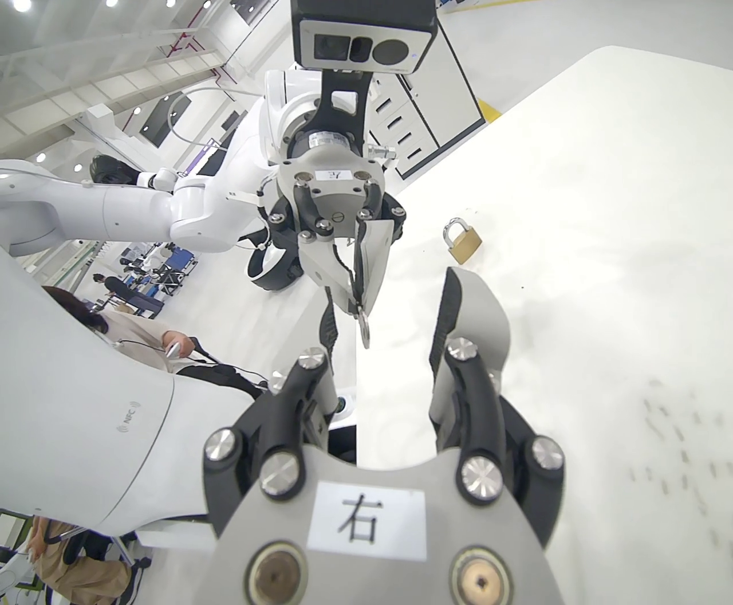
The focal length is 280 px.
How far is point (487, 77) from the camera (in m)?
2.486
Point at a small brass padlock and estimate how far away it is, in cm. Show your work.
Position in the image: (467, 242)
Edges: (449, 250), (472, 226)
Apparent size = √((472 - 449)² + (250 - 226)²) = 33 px
Physical size ≈ 4.2 cm
Depth = focal length · physical size / apparent size = 280 · 4.2 / 33 = 35.6 cm
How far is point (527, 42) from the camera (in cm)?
240.9
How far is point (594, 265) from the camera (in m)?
0.265
